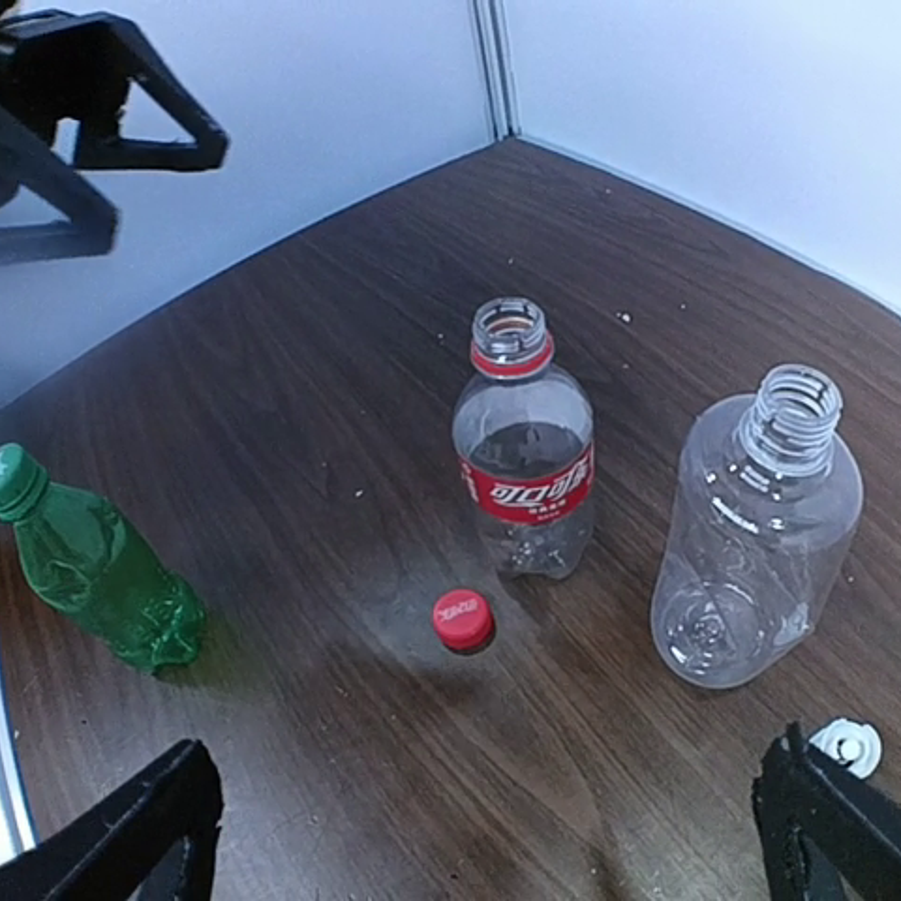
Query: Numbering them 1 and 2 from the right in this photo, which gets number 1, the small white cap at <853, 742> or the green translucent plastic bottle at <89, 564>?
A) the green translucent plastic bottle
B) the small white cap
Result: B) the small white cap
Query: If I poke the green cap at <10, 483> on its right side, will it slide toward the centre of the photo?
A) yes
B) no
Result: B) no
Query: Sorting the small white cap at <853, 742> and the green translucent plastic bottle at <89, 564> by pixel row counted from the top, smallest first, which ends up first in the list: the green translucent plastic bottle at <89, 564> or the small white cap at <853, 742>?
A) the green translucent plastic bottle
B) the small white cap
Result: A) the green translucent plastic bottle
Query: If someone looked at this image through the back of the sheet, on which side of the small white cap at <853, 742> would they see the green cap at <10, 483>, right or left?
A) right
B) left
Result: A) right
